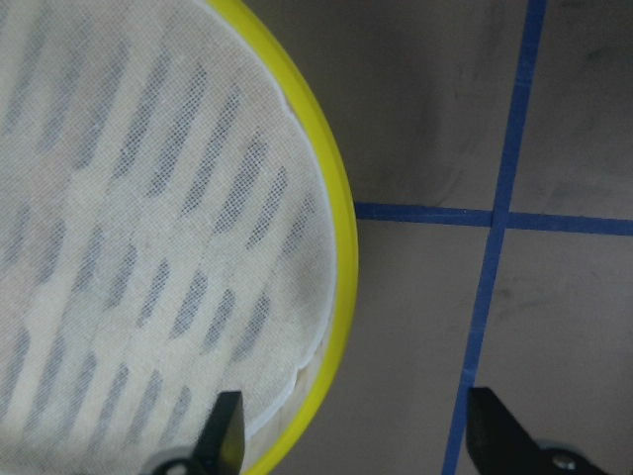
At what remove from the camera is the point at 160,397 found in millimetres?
205

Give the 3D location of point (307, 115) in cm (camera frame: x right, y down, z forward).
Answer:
(-0.5, -4.0, 15.5)

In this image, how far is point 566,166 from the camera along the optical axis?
26.6 cm

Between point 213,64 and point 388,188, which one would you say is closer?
point 213,64

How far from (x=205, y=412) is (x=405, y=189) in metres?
0.158

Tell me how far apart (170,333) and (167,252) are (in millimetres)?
36

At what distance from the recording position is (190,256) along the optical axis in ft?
0.624

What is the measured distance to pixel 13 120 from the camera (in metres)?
0.178

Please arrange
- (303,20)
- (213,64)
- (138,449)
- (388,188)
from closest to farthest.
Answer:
(213,64), (138,449), (303,20), (388,188)

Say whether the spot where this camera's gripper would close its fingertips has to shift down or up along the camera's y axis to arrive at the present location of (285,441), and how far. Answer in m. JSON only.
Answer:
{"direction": "down", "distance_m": 0.030}

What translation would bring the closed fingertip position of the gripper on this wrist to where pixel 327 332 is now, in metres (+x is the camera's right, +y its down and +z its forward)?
(-0.009, -0.021, 0.023)

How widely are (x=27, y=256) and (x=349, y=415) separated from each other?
21.4cm

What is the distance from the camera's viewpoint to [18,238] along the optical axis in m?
0.186

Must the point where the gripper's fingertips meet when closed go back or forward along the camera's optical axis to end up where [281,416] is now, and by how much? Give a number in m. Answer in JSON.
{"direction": "forward", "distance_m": 0.042}

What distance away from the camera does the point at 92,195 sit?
0.184 meters

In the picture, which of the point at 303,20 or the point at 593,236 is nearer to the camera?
the point at 303,20

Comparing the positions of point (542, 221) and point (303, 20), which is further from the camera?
point (542, 221)

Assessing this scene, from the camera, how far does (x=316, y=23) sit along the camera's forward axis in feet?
0.782

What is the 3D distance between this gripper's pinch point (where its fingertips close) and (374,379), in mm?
145

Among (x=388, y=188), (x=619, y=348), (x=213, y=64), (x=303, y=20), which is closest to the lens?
(x=213, y=64)

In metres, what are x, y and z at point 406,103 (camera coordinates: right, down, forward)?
(0.046, -0.072, 0.251)

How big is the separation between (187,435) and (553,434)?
0.830 feet

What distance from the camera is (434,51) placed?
9.64 inches

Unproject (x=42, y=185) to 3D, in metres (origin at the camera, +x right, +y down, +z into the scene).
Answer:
(-0.112, -0.020, 0.182)

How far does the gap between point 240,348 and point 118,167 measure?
3.58 inches

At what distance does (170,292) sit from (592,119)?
24.5cm

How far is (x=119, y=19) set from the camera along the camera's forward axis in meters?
0.171
